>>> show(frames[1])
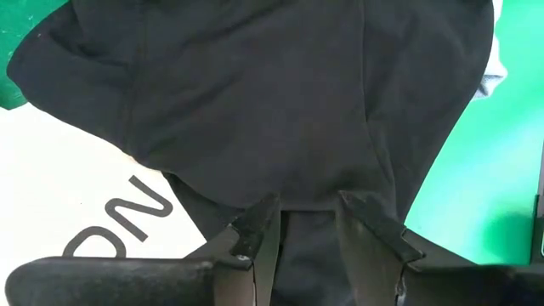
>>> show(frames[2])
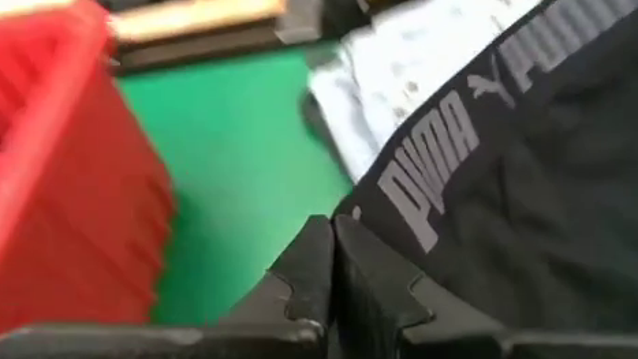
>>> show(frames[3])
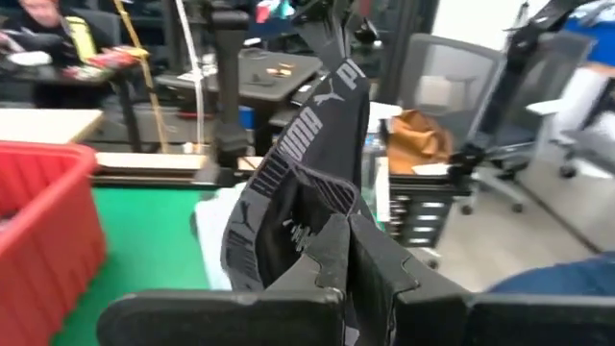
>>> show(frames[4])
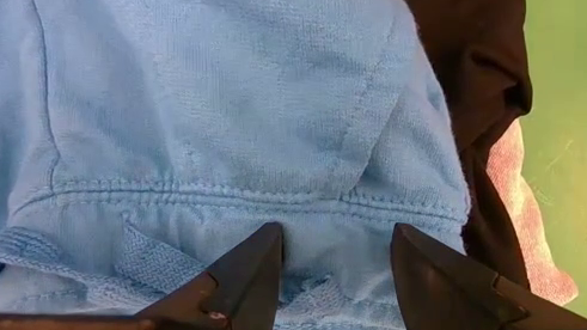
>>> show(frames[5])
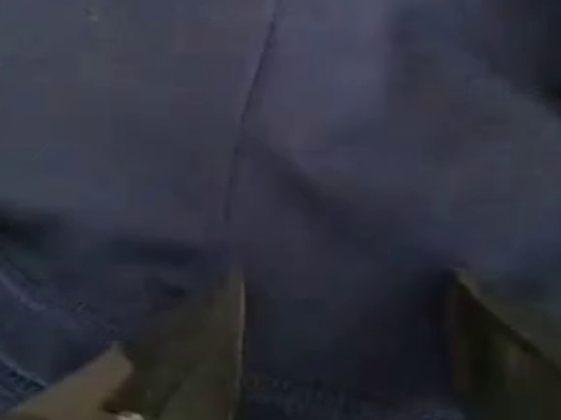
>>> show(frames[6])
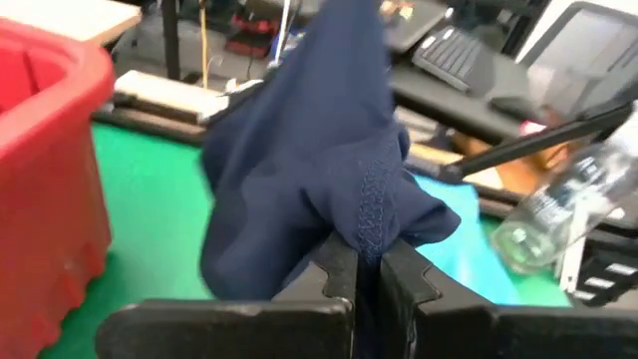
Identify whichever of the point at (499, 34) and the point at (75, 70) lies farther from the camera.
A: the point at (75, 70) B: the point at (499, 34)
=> B
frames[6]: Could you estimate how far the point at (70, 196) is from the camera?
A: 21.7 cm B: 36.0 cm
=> A
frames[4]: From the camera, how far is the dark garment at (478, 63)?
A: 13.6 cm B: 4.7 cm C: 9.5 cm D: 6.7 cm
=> A
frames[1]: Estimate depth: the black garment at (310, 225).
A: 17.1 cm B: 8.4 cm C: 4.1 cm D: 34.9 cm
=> A
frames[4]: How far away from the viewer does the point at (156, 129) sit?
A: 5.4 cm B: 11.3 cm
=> B
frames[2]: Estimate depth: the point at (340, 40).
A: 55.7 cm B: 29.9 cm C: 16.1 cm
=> A
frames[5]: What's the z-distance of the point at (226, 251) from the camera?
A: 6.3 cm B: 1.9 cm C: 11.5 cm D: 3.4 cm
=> C
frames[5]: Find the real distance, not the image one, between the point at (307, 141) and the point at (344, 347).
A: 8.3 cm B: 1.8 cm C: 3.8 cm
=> C
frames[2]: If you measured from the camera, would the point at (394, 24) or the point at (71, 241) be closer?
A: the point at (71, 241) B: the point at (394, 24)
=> A
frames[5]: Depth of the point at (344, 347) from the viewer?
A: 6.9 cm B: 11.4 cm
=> B
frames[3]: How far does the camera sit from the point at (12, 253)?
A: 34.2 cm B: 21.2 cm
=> A
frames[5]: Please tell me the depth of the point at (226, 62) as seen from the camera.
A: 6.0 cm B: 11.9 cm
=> B
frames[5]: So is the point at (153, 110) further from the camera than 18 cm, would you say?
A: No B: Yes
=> A
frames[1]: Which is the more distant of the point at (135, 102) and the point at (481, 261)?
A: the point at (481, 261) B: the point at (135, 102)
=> A
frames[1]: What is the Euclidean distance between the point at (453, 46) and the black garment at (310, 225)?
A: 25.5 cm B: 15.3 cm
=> B
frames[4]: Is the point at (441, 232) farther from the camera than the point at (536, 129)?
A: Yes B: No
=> B
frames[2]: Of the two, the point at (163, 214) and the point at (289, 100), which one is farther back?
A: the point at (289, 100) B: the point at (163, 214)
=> A
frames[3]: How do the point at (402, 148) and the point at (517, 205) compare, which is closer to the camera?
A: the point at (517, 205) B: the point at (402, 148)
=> B
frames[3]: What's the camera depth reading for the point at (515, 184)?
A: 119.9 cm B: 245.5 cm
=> B
